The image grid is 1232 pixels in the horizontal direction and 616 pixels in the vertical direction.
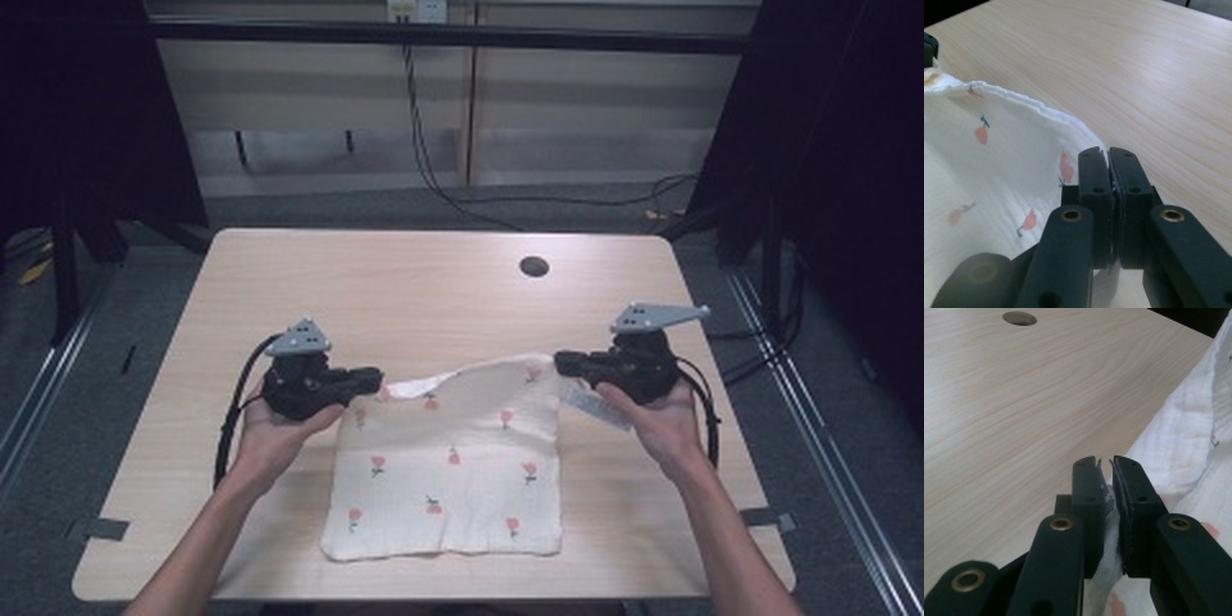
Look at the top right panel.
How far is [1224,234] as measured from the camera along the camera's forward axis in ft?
0.663

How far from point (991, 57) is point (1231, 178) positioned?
13.91 inches

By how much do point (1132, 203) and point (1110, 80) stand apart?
0.925 feet

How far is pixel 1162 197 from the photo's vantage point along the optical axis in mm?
228

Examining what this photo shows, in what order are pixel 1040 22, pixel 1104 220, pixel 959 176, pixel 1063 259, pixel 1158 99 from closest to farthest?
pixel 1063 259 → pixel 1104 220 → pixel 959 176 → pixel 1158 99 → pixel 1040 22

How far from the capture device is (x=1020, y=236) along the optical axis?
0.218 metres

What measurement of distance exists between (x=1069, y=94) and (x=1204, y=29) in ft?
0.716

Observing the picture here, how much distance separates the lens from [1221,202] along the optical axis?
0.219 metres

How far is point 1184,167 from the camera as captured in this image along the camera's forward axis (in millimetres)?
243

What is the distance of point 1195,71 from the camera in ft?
1.076

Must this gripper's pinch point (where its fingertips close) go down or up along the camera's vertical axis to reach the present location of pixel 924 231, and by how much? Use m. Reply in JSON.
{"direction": "down", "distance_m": 0.057}

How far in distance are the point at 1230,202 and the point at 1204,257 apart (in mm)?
190

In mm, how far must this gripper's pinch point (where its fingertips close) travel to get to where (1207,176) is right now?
159

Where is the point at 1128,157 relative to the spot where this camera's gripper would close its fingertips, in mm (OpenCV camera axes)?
(8, -7, -14)

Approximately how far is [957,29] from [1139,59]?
330 mm

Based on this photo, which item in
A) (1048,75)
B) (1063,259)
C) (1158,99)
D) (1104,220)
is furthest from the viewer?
(1048,75)

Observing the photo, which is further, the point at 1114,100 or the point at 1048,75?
the point at 1048,75

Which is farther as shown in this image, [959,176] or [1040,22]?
[1040,22]

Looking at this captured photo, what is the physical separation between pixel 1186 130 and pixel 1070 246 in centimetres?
24.3

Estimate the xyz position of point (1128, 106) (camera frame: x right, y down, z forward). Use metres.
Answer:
(0.055, -0.051, 0.303)

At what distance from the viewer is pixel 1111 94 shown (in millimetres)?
320

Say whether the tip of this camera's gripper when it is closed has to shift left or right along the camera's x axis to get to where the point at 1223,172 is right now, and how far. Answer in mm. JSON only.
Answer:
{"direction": "right", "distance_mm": 114}

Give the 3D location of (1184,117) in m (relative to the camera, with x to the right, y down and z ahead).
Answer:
(0.109, -0.037, 0.283)

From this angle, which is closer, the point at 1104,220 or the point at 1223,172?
the point at 1104,220

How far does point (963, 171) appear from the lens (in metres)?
0.262

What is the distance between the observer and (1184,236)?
61 millimetres

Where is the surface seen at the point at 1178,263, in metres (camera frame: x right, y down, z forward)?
(0.020, 0.021, 0.054)
